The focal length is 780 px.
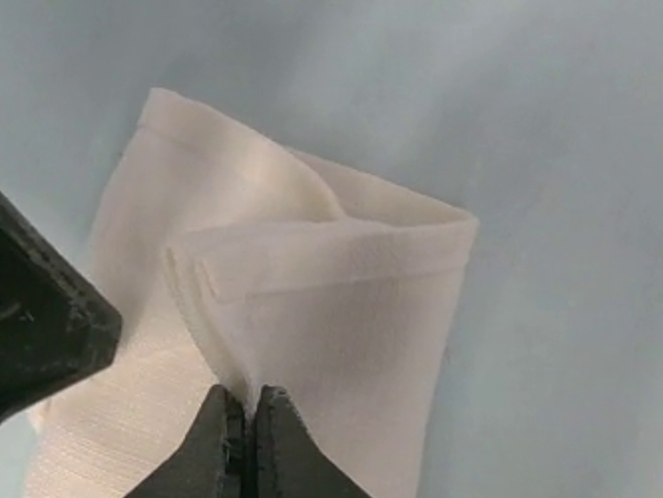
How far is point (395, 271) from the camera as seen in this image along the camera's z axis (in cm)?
17.1

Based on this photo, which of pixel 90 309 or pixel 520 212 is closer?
pixel 90 309

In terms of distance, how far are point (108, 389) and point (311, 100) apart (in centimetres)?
8.6

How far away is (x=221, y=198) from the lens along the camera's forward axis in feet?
0.615

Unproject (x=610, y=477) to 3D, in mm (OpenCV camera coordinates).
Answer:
(64, 52, 180)

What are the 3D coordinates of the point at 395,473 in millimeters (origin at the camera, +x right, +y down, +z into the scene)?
(15, 52, 180)

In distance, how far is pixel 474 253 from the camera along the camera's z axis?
18.7cm

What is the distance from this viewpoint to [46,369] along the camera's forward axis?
133 mm

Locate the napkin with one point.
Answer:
(299,301)

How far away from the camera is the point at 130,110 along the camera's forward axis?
0.647ft

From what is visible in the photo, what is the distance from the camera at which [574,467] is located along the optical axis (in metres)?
0.181

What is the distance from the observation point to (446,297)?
0.605ft

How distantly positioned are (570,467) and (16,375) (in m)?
0.125

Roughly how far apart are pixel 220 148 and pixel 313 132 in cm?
2.3

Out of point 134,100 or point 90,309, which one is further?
point 134,100

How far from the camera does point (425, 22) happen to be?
0.630 ft

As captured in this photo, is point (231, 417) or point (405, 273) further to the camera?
point (405, 273)

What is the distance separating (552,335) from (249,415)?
88 mm
